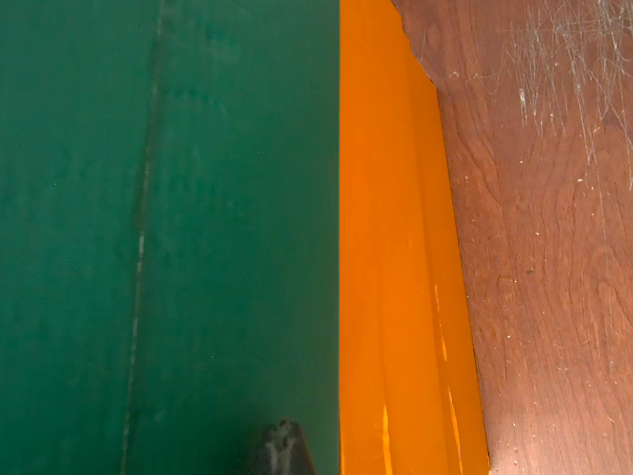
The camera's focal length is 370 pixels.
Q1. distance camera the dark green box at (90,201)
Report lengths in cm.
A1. 7.0 cm

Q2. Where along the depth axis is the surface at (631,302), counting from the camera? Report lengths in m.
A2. 0.278 m

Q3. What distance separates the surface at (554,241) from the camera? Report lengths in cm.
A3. 30.7 cm

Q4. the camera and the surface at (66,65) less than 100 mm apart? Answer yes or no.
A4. yes

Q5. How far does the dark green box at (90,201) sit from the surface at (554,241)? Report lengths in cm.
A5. 33.2 cm

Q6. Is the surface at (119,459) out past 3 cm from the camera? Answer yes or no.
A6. yes

